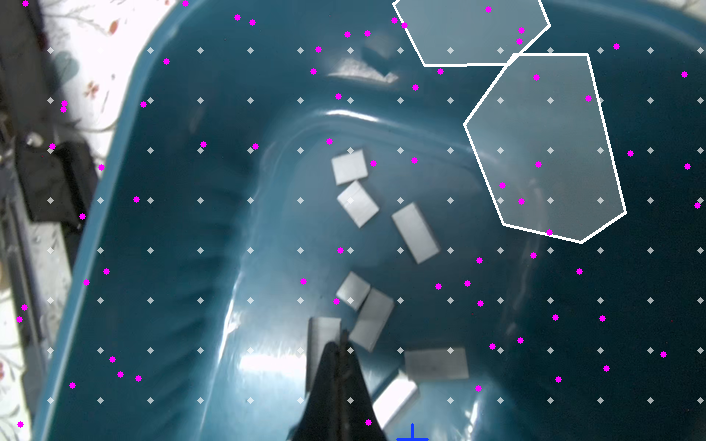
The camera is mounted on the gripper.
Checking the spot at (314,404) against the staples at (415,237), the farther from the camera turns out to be the staples at (415,237).
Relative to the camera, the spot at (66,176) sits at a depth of 13.9 centimetres.
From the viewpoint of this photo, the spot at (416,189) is 12.3 centimetres away.
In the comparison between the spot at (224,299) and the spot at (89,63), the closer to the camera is the spot at (224,299).
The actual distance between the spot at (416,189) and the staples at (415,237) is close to 2.2 centimetres.
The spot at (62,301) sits 15.1 centimetres from the camera.
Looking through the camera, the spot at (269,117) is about 11.9 centimetres away.
